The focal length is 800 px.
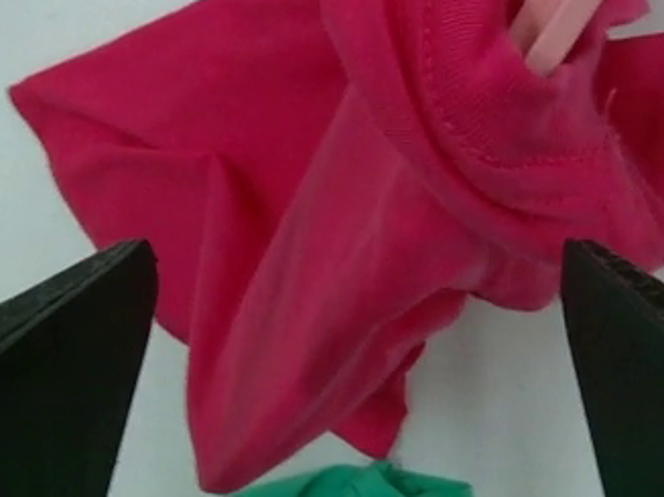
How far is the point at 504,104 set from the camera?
146 mm

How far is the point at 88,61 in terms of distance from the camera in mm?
478

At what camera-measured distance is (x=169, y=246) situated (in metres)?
0.48

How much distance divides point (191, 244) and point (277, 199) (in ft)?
0.21

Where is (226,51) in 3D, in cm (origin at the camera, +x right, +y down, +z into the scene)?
(-5.9, -11.0, 44.0)

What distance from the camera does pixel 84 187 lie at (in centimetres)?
50.0

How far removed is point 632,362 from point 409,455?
1.221ft

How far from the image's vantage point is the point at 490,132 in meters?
0.15

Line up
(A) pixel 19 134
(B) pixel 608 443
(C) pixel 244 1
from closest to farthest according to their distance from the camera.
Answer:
(B) pixel 608 443, (C) pixel 244 1, (A) pixel 19 134

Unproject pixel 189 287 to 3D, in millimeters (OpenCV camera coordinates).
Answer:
(-84, 22, 482)

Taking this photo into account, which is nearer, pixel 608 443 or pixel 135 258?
pixel 608 443

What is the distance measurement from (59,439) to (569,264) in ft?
0.29

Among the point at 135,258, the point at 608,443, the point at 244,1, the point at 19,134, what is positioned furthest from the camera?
the point at 19,134

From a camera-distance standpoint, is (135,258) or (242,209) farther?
(242,209)

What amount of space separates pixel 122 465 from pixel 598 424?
0.47 m

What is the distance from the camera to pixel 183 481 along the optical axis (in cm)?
52.6

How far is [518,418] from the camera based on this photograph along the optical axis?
1.430ft

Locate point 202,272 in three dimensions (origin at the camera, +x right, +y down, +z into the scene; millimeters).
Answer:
(-71, 13, 447)

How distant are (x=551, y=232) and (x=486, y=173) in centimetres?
2.3

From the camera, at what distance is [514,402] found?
43.5 centimetres

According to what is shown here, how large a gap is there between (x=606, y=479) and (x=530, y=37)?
79 mm

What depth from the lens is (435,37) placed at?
144 mm
